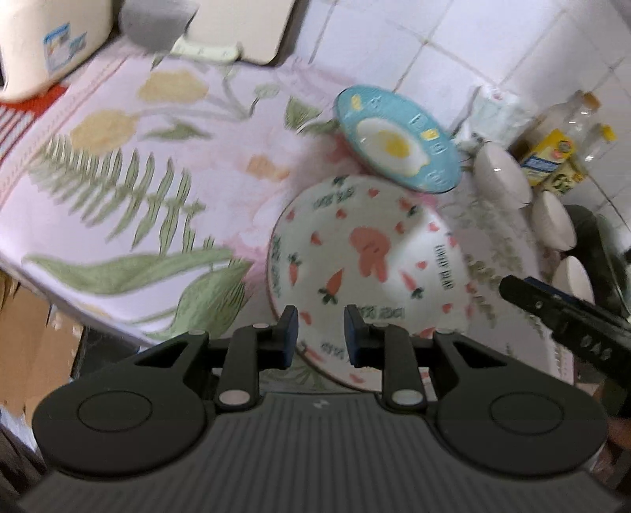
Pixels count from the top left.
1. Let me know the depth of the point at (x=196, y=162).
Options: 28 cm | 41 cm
28 cm
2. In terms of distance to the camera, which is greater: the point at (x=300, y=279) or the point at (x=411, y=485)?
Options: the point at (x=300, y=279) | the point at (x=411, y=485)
the point at (x=300, y=279)
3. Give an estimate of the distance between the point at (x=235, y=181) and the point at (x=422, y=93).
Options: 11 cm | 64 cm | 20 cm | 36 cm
36 cm
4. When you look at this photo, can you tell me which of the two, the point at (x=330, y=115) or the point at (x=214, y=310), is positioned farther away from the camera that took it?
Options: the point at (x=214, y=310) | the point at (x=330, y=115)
the point at (x=330, y=115)
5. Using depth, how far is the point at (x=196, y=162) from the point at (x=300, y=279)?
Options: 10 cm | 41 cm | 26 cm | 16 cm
16 cm
